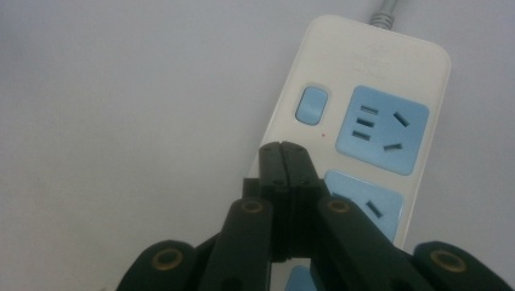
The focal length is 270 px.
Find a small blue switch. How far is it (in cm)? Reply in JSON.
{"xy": [310, 110], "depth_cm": 12.3}
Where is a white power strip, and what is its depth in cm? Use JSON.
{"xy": [356, 112], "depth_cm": 12.0}
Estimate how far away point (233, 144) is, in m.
0.151
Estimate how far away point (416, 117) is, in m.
0.118
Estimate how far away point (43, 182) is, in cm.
15.4
